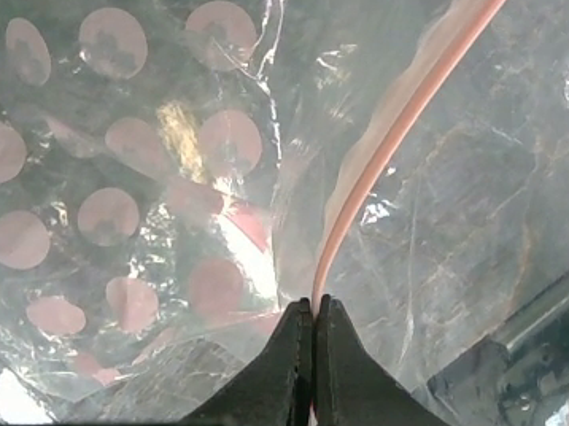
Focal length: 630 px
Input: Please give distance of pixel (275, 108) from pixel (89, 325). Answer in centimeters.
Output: ~16.3cm
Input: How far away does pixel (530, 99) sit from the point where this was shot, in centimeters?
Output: ~44.7cm
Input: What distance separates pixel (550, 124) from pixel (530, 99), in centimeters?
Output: ~2.9cm
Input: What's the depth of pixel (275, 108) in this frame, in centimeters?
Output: ~37.6cm
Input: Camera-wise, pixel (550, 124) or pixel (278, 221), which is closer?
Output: pixel (278, 221)
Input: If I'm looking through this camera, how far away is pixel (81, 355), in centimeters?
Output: ~35.0cm
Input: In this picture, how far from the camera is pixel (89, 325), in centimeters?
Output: ~34.9cm
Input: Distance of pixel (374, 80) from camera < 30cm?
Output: nope
